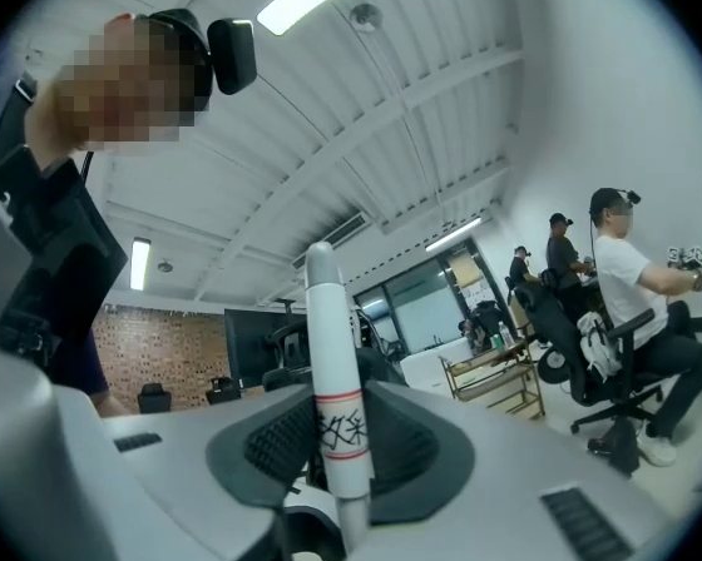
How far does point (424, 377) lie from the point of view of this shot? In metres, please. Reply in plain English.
Point (424, 377) appears at a camera distance of 3.362m.
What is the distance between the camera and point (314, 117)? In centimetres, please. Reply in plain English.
In camera coordinates, point (314, 117) has a depth of 134.4cm.
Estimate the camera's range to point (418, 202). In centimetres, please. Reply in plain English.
The distance between the lens and point (418, 202) is 287.0cm.
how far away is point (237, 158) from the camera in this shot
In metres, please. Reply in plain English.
The range from the camera to point (237, 158) is 1.427m.
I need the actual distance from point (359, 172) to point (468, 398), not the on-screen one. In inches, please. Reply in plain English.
The straight-line distance between point (359, 172) and point (468, 398) is 97.0in.
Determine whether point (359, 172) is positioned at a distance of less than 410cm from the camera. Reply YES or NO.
YES.
